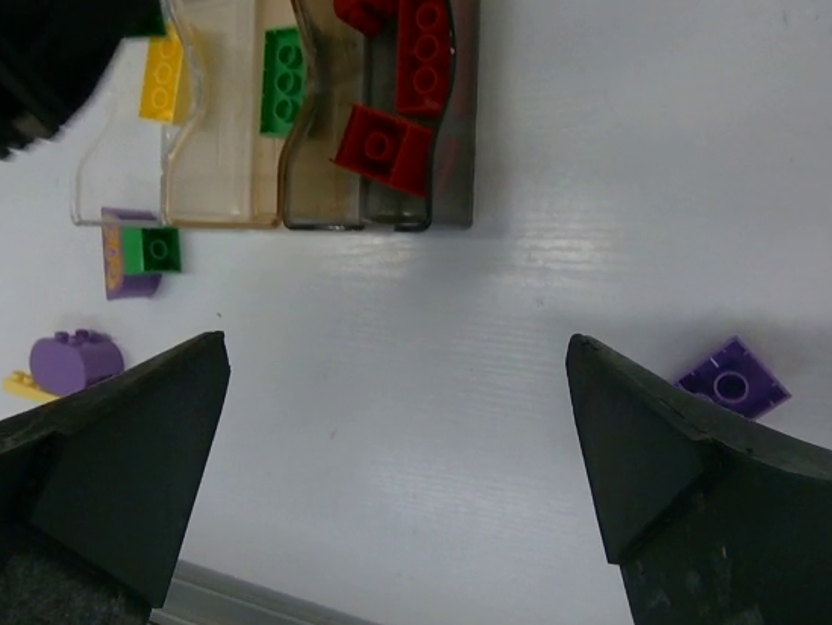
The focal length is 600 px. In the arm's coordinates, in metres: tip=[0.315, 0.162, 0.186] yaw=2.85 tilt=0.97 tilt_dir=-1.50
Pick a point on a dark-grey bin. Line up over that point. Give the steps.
Dark-grey bin: at (458, 141)
Going straight down, the gripper lands at: (560, 315)
Offset right in the picture ≈ -0.041 m
Offset up in the picture ≈ 0.085 m
Picture right, in the arm's axes = (cos(yaw), sin(yaw)) = (cos(2.85), sin(2.85)) = (-0.958, 0.287)
Picture up, in the arm's axes = (-sin(yaw), cos(yaw)) = (-0.287, -0.958)
Move = offset right × picture right + offset up × picture up = -0.041 × (-0.958, 0.287) + 0.085 × (-0.287, -0.958) = (0.015, -0.093) m
New position = tip + move = (0.315, 0.162) + (0.015, -0.093) = (0.330, 0.069) m
Distance to move = √(0.015² + (-0.093)²) = 0.094 m
Lined up before the move (within 0.02 m)? 0.094 ≥ 0.02, so no
